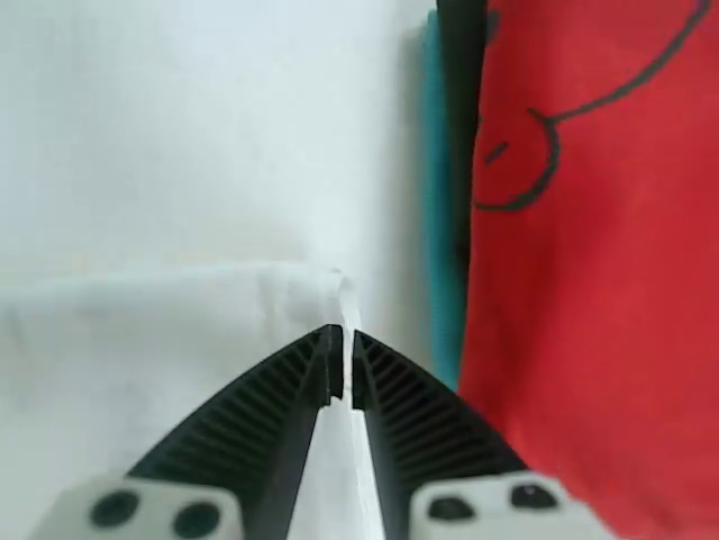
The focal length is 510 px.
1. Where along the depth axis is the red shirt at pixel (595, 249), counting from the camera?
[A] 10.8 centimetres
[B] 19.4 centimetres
A
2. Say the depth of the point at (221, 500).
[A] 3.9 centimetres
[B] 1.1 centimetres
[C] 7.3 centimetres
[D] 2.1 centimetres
C
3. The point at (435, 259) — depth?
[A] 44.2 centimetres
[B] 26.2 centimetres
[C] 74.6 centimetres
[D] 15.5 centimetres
D
